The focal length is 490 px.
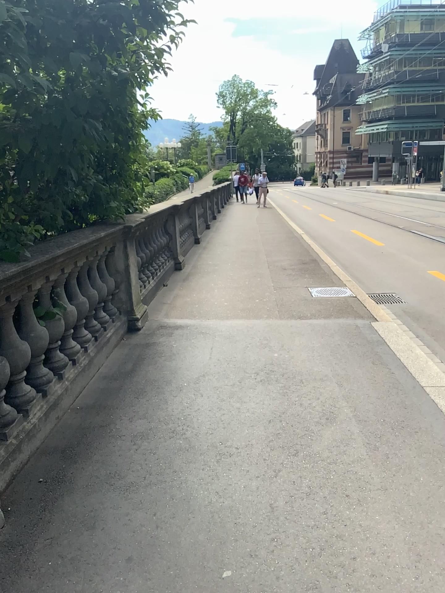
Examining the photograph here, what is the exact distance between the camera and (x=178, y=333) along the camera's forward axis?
15.2ft

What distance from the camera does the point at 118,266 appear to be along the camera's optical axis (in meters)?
4.47

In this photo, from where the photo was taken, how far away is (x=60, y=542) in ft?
6.70

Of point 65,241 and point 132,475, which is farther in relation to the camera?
point 65,241

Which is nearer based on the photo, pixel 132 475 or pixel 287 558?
pixel 287 558

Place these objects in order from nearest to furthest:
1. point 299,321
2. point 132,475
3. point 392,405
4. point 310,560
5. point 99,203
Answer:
point 310,560, point 132,475, point 392,405, point 99,203, point 299,321

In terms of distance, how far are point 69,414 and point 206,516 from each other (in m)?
1.26

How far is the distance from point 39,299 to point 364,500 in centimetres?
215

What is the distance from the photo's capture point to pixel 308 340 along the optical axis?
4.41 m

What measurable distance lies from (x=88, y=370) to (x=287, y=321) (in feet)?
6.94

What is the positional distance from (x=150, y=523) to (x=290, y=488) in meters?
0.68

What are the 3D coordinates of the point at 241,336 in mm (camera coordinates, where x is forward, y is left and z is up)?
(4547, -180, -424)

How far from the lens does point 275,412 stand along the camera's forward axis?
3.13 metres

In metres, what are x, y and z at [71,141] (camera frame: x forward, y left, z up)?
(2.85, 0.87, 0.86)

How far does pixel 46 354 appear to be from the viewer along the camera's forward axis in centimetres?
300

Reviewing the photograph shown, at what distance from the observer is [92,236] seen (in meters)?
3.65

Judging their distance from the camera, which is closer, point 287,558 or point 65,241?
point 287,558

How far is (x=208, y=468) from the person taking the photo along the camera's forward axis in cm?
255

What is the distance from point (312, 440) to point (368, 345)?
1694mm

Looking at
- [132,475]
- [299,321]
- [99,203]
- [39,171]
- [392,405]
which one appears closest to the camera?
[132,475]

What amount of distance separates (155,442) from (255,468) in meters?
0.60

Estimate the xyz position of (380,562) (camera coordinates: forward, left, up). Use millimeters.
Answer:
(1925, -619, -1067)

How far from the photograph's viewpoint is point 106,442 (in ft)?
9.13
